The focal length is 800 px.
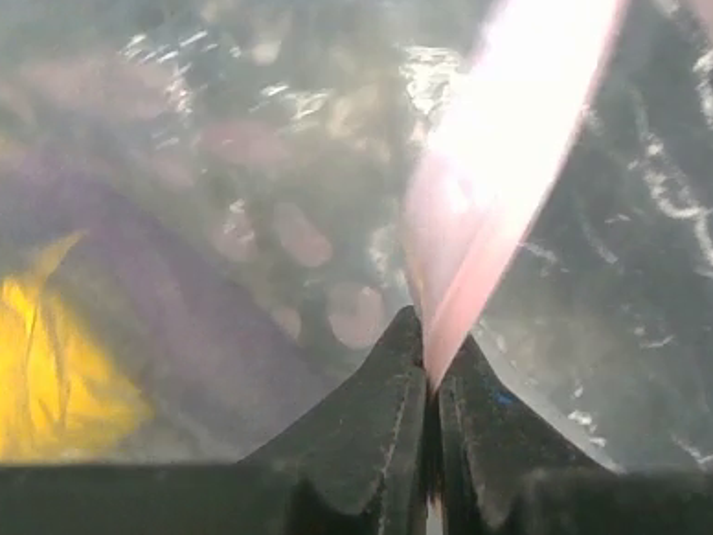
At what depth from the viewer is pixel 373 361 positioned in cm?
11.7

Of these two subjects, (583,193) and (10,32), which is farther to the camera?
(583,193)

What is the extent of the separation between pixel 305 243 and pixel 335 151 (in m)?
0.04

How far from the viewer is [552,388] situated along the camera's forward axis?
38.1 centimetres

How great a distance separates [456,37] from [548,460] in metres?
0.33

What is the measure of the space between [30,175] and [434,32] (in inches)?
7.55

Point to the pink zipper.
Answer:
[543, 63]

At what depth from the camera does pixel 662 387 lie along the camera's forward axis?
38.9 centimetres

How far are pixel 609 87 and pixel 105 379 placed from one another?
27.5cm

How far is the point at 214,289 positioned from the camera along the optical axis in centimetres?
36.0

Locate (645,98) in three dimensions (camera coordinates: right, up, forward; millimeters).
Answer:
(149, 87, 392)

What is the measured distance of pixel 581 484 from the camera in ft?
0.11

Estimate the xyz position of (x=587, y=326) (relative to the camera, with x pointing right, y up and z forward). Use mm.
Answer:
(115, -29, 385)

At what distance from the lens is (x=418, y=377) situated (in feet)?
0.37

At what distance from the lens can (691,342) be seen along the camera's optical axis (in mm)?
391

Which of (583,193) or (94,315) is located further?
(583,193)

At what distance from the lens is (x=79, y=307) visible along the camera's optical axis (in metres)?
0.35
